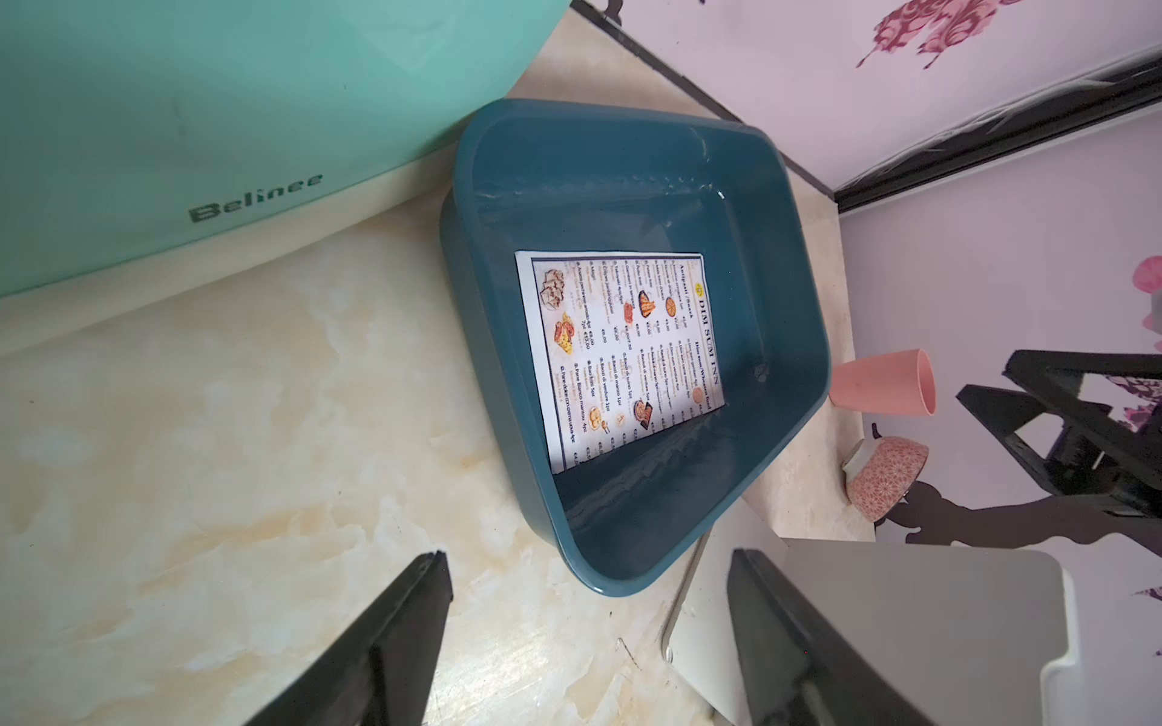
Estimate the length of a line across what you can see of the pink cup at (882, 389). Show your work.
True span ≈ 7.0 cm
Edge pixels: (882, 355), (882, 413)
Span in the image = 413 - 355 = 58 px
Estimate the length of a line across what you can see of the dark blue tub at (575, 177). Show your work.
True span ≈ 24.3 cm
Edge pixels: (585, 105), (701, 533)
Span in the image = sqrt((701 - 585)^2 + (533 - 105)^2) = 443 px
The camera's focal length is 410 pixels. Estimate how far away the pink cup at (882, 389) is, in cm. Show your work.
Distance = focal length * true span / span in the image = 410 * 7.0 / 58 = 49.5 cm
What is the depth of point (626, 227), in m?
0.332
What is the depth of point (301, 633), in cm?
17.9
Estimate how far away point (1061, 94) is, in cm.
51.2
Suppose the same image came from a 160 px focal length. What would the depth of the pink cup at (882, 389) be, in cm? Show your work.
Distance = focal length * true span / span in the image = 160 * 7.0 / 58 = 19.3 cm
